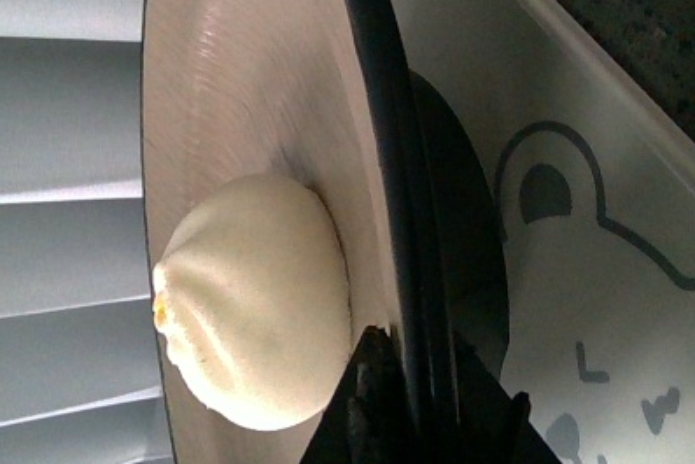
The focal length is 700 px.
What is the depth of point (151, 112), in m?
0.252
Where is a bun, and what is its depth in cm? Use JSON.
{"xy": [254, 296], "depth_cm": 14.7}
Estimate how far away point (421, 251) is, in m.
0.073
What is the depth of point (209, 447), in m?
0.240
